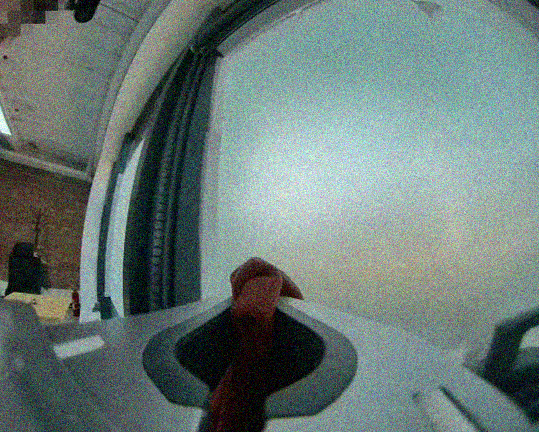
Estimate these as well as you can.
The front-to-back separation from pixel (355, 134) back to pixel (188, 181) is 11.5 centimeters.
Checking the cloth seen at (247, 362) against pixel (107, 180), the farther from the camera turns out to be pixel (107, 180).
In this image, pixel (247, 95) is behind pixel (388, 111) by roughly 14.5 centimeters.
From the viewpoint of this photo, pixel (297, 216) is 18.8 centimeters away.
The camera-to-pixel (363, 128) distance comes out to 15.9 centimeters.
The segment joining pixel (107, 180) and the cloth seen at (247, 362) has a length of 329.3 centimeters.
